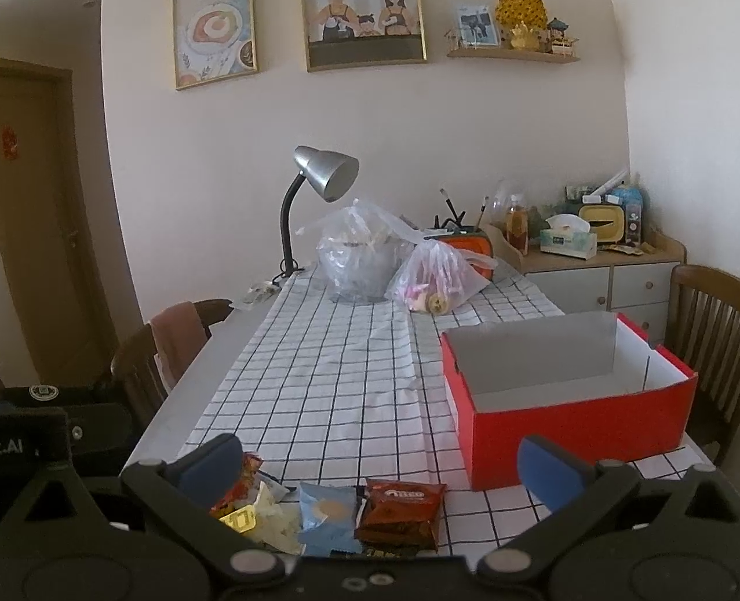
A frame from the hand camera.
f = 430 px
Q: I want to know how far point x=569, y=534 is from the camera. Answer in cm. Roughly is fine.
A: 6
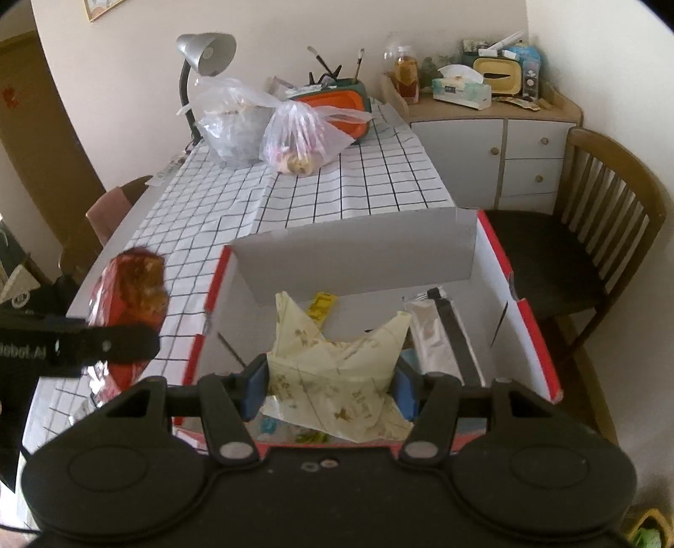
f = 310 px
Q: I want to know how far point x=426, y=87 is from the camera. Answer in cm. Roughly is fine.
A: 79
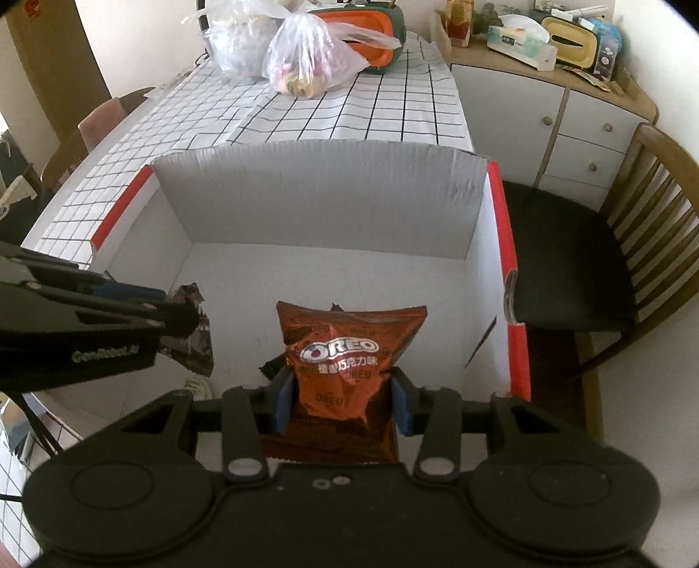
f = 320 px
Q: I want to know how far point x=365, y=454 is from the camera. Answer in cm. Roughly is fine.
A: 12
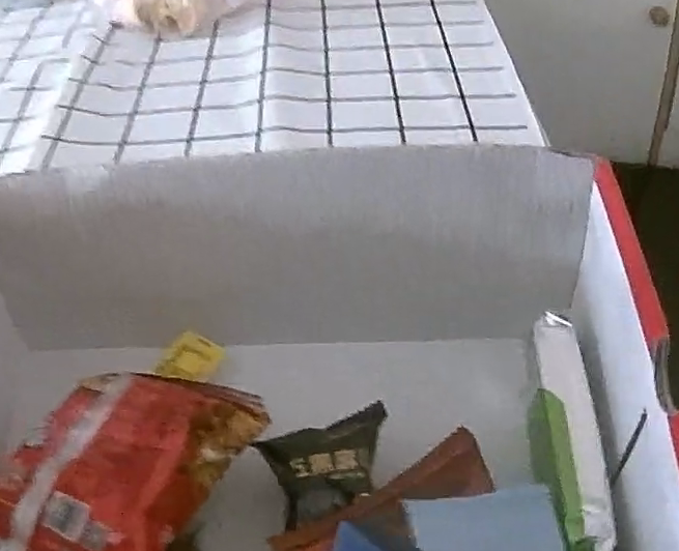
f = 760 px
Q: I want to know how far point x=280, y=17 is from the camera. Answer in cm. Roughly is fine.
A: 62
